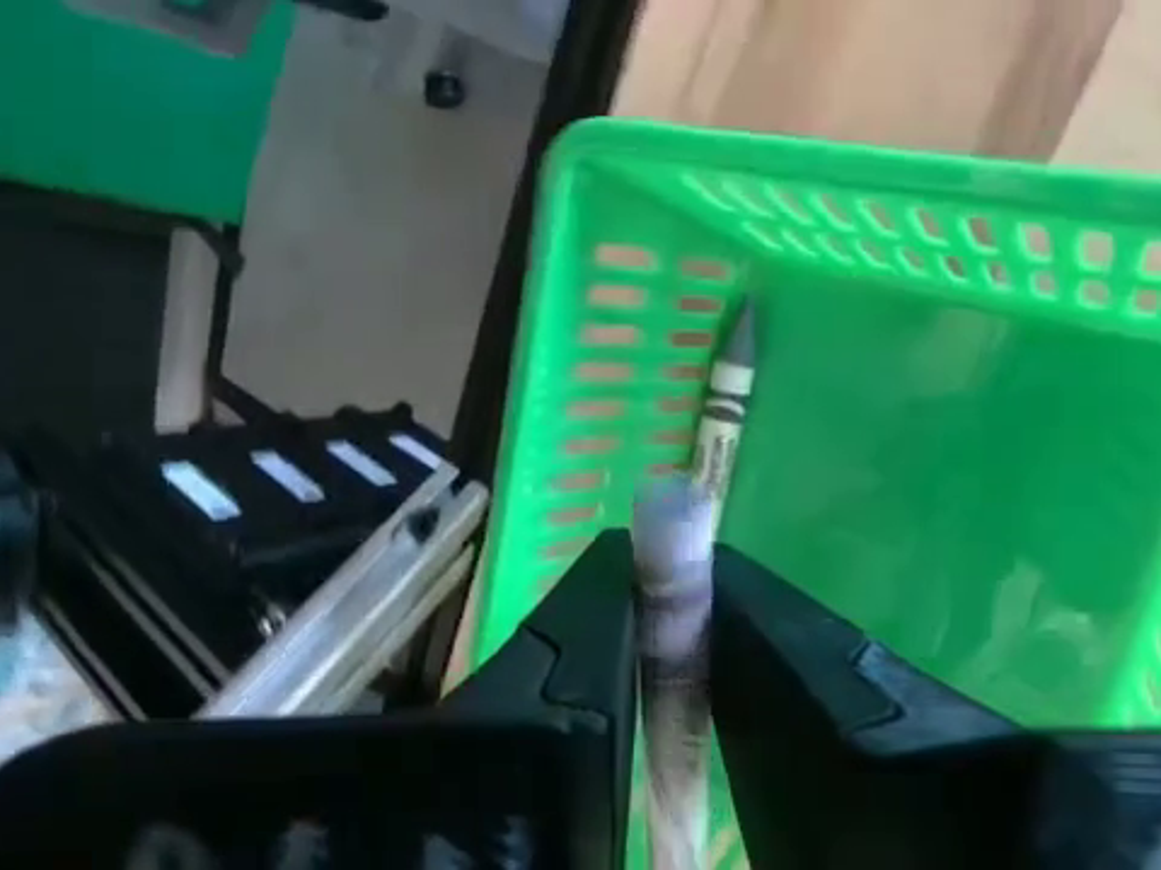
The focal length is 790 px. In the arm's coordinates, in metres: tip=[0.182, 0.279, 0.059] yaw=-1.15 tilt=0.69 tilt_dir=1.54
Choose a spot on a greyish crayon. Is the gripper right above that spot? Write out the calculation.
Greyish crayon: pixel (685, 523)
Spot straight below the gripper: (843, 507)
Error right in the image ≈ 0.009 m, after correcting for the viewing angle (in raw pixels, the point is left of the landing spot)
Error up in the image ≈ 0.009 m, after correcting for the viewing angle (in raw pixels, the point is below the landing spot)
Image right, in the arm's axes = (cos(yaw), sin(yaw)) = (cos(-1.15), sin(-1.15)) = (0.408, -0.913)
Image up, in the arm's axes = (-sin(yaw), cos(yaw)) = (0.913, 0.408)
Move = error right × image right + error up × image up = 0.009 × (0.408, -0.913) + 0.009 × (0.913, 0.408) = (0.012, -0.005) m
New position = tip + move = (0.182, 0.279) + (0.012, -0.005) = (0.194, 0.274) m
Length of the move = √(0.012² + (-0.005)²) = 0.013 m
Lined up (within 0.02 m)? 0.013 < 0.02, so yes
